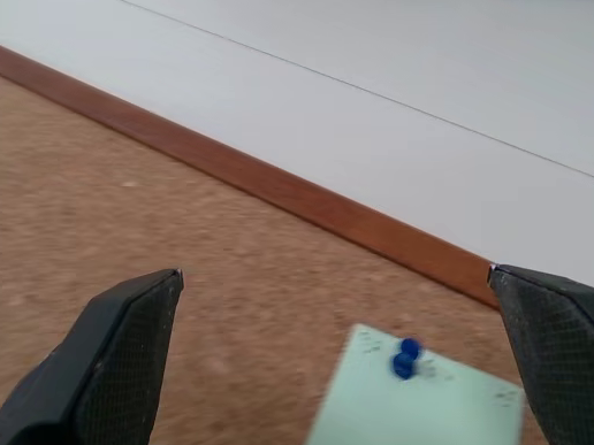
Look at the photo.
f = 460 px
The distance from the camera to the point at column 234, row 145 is 20.8 cm.
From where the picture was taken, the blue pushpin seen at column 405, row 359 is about 12.6 cm away.
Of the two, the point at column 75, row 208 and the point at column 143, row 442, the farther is the point at column 75, row 208.
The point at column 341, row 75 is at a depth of 25.9 cm.
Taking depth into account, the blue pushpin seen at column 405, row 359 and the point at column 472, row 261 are 5.0 cm apart.
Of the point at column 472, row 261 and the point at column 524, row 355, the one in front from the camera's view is the point at column 524, row 355.
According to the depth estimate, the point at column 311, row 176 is 19.8 cm from the camera.
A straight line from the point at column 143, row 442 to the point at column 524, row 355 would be 7.3 cm long.
